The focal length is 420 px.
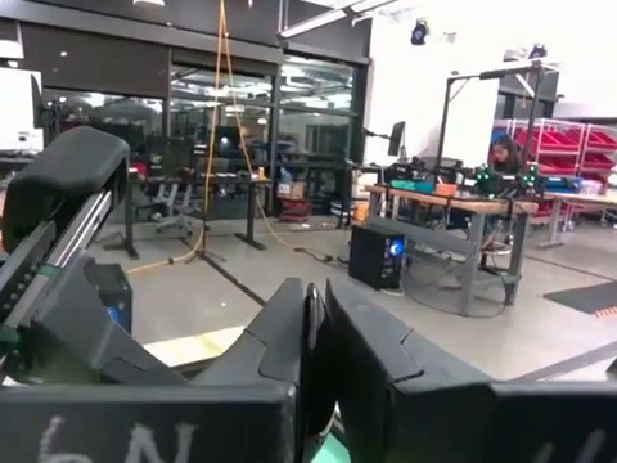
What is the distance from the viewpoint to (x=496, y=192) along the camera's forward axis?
3326 mm

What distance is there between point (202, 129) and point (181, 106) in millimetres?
312

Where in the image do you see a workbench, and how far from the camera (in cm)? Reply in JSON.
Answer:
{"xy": [450, 199], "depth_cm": 326.3}

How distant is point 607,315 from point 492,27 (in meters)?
3.263

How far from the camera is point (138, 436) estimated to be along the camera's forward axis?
3.3cm

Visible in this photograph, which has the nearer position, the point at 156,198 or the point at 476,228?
the point at 476,228

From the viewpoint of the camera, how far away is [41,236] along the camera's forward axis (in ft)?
0.422

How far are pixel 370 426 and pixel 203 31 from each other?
15.545 ft

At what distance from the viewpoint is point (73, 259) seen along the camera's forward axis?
13.0 cm

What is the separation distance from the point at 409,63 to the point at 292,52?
1.400 meters

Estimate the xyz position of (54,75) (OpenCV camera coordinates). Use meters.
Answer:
(-2.285, -1.406, 3.593)

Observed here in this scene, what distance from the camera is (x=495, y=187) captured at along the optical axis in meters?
3.335

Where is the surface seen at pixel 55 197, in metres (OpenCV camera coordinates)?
(-0.084, -0.011, 0.134)

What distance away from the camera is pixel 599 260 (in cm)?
467.0

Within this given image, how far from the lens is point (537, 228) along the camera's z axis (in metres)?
5.647

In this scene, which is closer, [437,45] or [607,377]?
[607,377]

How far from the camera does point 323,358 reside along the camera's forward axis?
91mm

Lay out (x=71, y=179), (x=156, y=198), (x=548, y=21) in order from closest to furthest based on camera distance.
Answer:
1. (x=71, y=179)
2. (x=156, y=198)
3. (x=548, y=21)
